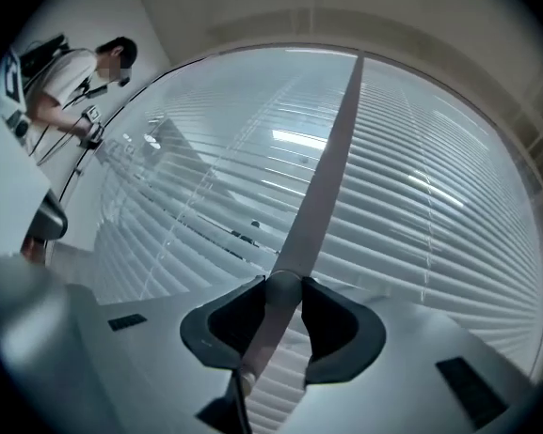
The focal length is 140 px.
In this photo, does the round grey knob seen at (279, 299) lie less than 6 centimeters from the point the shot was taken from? no
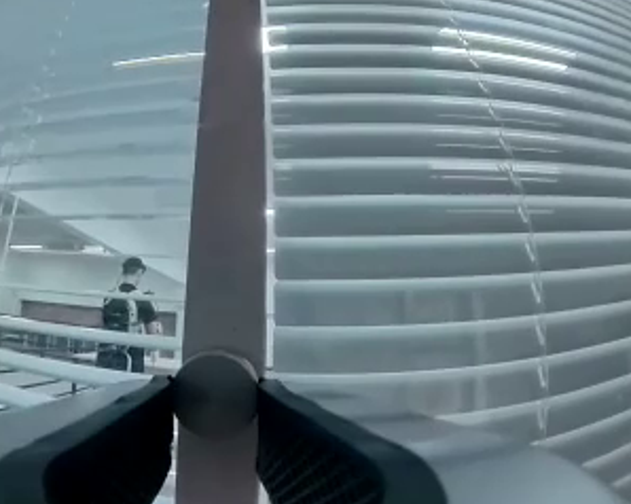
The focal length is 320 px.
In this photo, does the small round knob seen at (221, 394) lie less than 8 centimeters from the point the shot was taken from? no
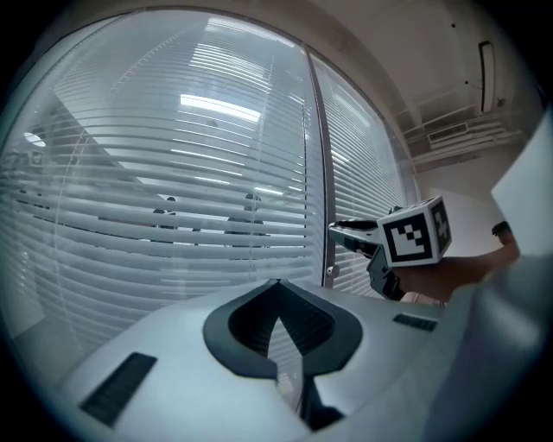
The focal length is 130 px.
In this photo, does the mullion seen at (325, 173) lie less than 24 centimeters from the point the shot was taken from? no
